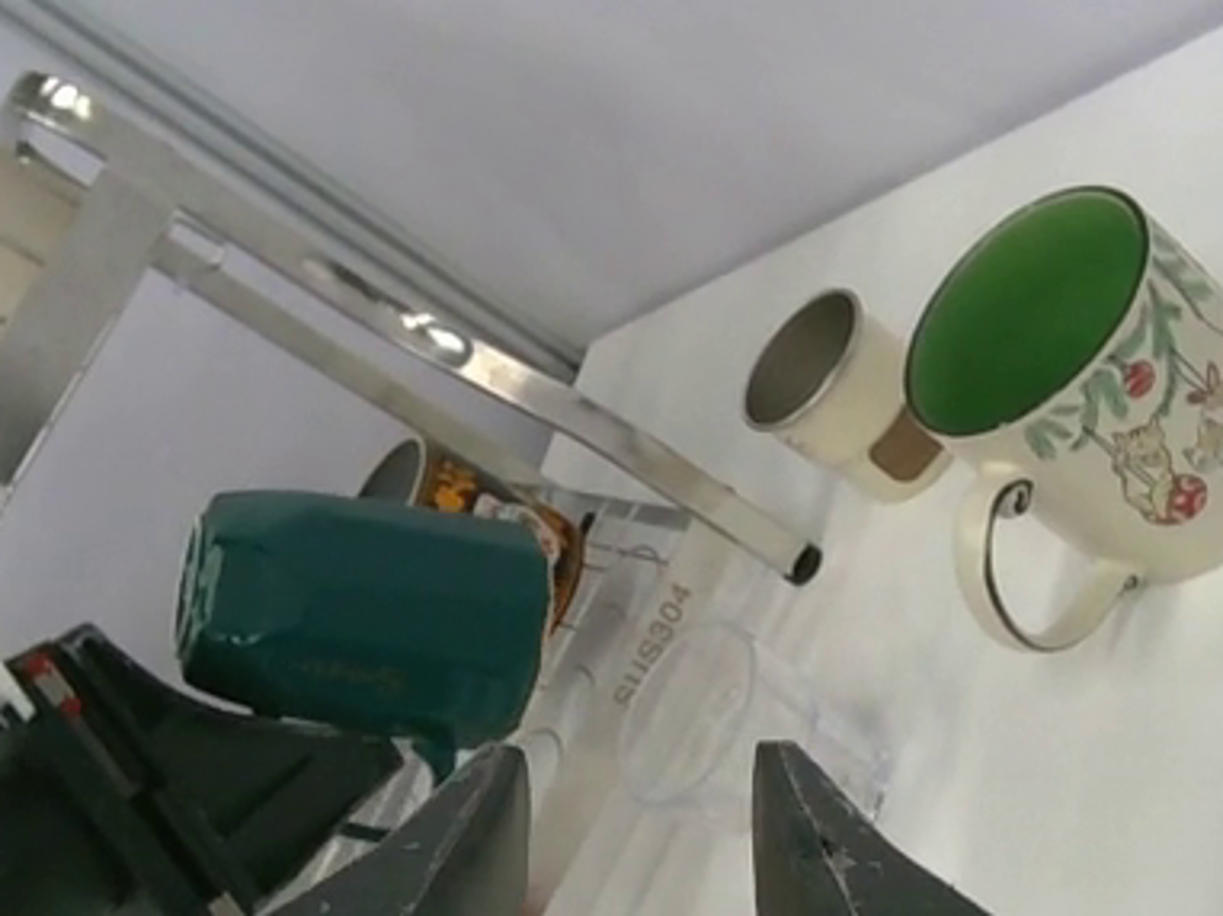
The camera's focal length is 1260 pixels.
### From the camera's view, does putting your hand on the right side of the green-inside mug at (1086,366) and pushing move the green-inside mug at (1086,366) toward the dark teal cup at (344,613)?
yes

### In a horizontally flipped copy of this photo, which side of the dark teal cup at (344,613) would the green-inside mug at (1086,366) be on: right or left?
left

